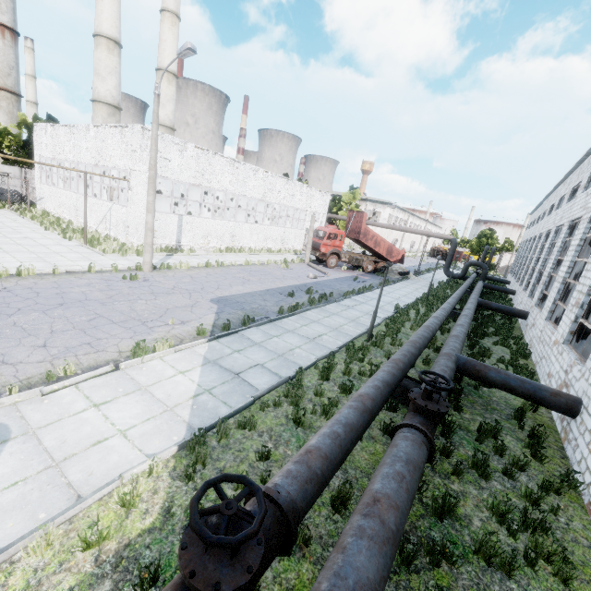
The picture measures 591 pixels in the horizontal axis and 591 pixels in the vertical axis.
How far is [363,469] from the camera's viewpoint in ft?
18.7

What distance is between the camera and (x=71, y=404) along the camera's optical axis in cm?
591

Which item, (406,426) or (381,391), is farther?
(381,391)

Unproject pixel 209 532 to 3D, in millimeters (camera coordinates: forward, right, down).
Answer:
(2303, -673, 1846)

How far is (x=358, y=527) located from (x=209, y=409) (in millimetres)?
4156

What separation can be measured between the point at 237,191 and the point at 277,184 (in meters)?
5.73

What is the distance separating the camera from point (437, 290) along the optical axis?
27.5 m

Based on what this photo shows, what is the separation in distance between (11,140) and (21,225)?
62.5ft

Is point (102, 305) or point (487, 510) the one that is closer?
point (487, 510)

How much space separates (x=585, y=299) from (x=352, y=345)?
8.08 meters

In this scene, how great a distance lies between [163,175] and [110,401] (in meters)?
18.8

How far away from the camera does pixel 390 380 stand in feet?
22.0

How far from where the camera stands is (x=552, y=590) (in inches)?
167

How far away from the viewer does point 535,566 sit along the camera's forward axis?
4.41m

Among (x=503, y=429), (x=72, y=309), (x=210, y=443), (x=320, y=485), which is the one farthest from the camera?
(x=72, y=309)

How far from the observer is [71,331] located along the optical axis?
8.63m

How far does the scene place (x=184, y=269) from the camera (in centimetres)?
1805

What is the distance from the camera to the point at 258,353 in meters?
9.46

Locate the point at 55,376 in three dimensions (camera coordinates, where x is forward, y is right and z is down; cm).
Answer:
(663, -538, 181)

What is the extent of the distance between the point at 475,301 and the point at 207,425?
18.6 metres

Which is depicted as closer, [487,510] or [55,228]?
[487,510]

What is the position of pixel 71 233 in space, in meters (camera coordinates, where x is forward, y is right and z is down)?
(19.81, -15.01, -4.18)

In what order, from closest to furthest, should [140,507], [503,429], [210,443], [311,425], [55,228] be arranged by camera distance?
[140,507]
[210,443]
[311,425]
[503,429]
[55,228]
